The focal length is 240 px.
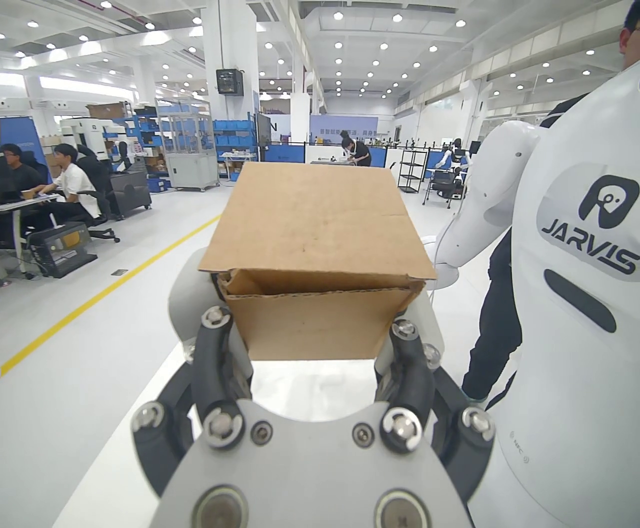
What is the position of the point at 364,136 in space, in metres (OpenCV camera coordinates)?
(1.541, -3.823, 6.899)

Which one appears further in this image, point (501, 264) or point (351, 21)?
point (351, 21)

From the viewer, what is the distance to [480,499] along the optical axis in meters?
0.328

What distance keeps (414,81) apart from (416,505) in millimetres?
9479

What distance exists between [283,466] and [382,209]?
0.316 ft

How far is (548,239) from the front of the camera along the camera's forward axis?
0.585ft

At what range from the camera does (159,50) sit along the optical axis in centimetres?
581.6

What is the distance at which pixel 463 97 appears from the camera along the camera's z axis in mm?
6457

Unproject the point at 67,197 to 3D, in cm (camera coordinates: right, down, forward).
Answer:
(-269.3, -77.3, 244.6)

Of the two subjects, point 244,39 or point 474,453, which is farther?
point 244,39

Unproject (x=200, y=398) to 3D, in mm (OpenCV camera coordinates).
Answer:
(-32, 38, 67)

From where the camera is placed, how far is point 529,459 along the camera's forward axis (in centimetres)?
25.1

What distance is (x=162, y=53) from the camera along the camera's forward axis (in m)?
5.897

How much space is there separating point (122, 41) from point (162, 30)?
1036 millimetres

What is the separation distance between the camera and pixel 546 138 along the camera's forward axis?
8.66 inches

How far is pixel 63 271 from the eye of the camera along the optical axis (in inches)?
90.64

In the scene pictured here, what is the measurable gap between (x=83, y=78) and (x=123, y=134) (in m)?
3.218

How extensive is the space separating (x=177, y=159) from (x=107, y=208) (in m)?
3.315

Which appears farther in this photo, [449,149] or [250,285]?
[449,149]

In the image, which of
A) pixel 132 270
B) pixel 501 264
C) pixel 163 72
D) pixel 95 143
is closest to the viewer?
pixel 501 264

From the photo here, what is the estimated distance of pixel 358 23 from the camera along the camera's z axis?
18.748ft

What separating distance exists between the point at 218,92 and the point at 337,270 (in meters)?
8.037

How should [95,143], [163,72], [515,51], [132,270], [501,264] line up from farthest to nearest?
[163,72] > [515,51] > [95,143] > [132,270] > [501,264]
